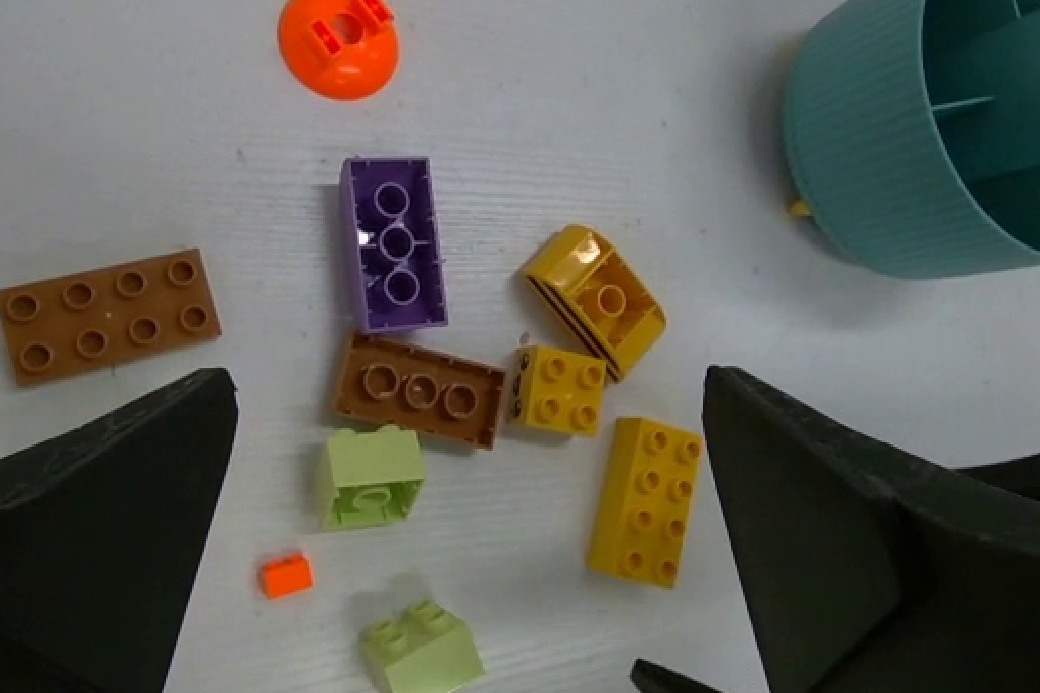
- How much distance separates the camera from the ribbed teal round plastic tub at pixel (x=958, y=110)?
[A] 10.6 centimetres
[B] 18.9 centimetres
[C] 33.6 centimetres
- C
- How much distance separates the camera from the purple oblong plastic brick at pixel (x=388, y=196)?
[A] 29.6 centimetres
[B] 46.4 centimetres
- A
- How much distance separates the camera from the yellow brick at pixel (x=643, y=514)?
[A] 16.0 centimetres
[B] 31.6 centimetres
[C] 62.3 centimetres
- B
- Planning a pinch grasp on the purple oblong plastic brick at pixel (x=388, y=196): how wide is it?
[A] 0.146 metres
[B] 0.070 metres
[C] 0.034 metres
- C
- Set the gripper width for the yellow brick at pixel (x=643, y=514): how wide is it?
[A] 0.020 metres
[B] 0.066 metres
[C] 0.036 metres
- C
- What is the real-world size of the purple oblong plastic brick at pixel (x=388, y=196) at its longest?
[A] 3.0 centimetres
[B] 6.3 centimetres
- B
